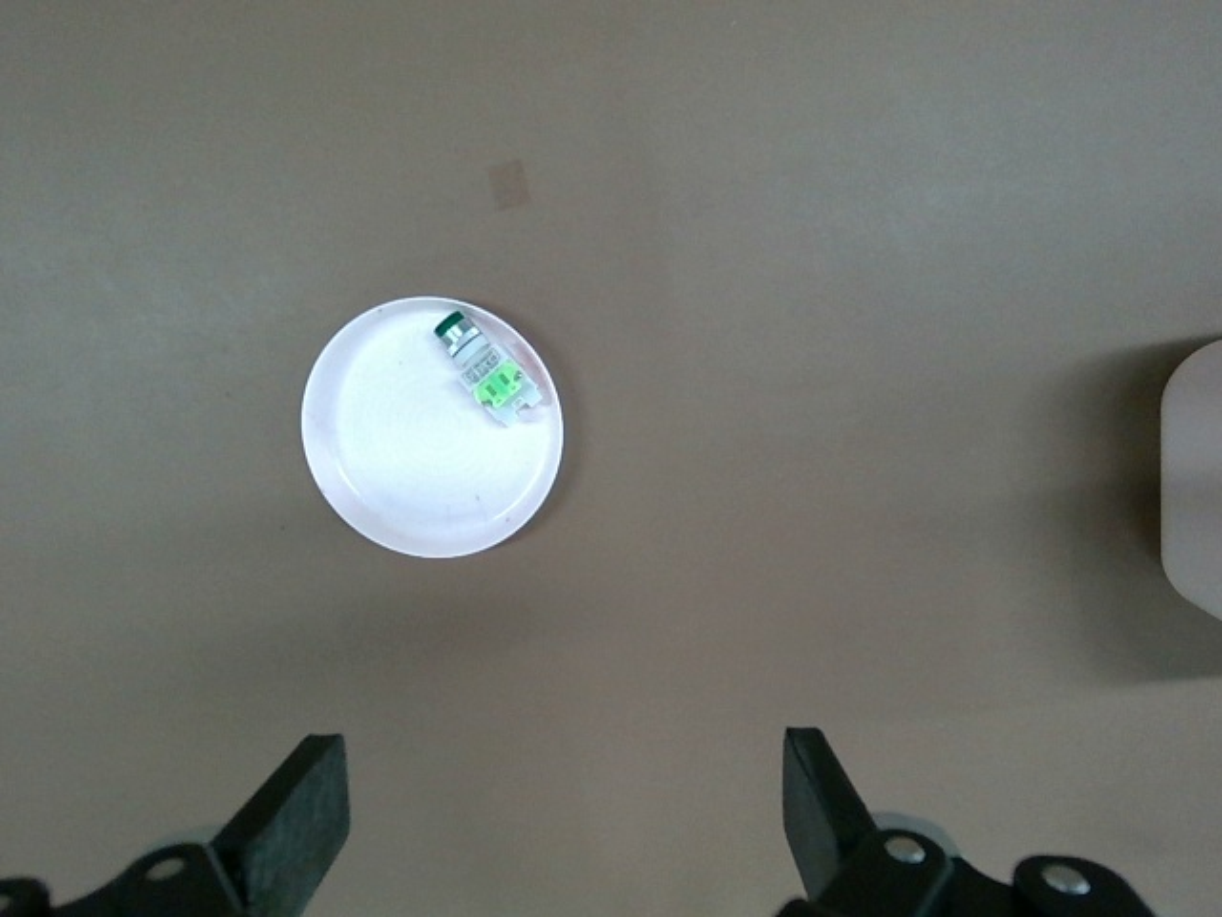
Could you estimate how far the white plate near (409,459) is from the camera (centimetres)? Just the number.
54.2

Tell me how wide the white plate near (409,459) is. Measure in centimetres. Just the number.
18.6

